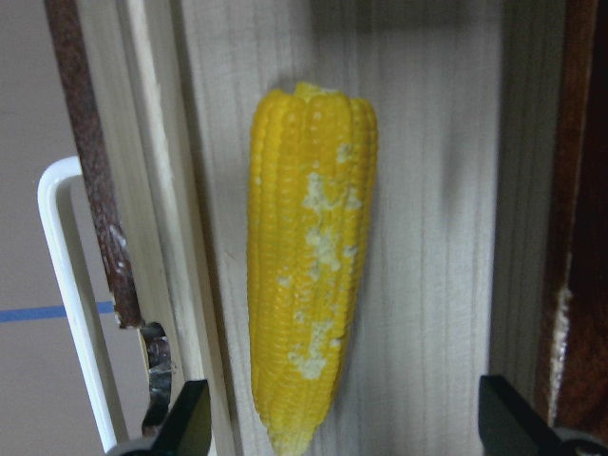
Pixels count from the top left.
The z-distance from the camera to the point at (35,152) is 312 millimetres.
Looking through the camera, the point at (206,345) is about 201 millimetres away.
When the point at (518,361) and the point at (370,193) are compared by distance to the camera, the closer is the point at (370,193).
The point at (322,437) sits 253 millimetres from the camera.
